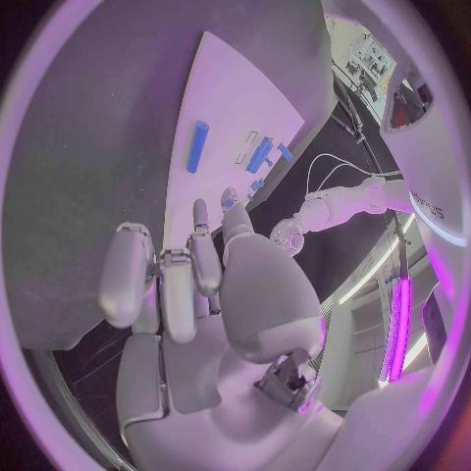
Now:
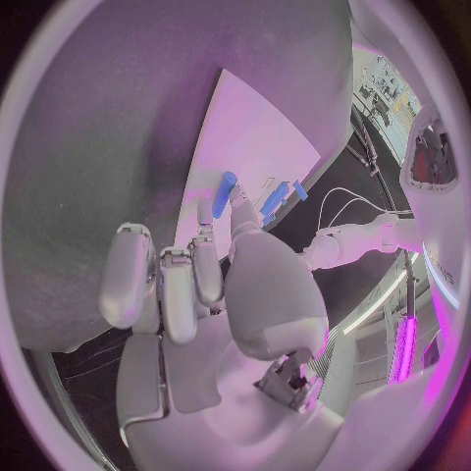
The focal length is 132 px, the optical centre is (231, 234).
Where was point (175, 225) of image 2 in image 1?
[166, 176]
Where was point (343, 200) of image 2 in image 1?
[331, 166]
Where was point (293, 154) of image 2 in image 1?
[275, 113]
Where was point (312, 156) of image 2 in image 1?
[295, 120]
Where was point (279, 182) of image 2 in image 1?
[262, 136]
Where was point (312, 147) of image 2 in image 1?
[294, 109]
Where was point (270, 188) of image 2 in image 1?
[254, 144]
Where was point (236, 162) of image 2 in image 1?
[220, 112]
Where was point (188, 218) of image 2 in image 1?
[179, 168]
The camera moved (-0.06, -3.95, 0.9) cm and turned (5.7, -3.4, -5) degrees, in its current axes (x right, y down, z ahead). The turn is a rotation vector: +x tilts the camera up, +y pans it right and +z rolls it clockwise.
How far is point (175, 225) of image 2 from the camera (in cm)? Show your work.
In image 1: (166, 176)
Lens distortion: too large to triangulate
Depth by eye ≈ 14.4 cm
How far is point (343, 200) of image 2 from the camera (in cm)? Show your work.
In image 1: (331, 166)
Lens distortion: too large to triangulate
Depth by eye ≈ 58.0 cm
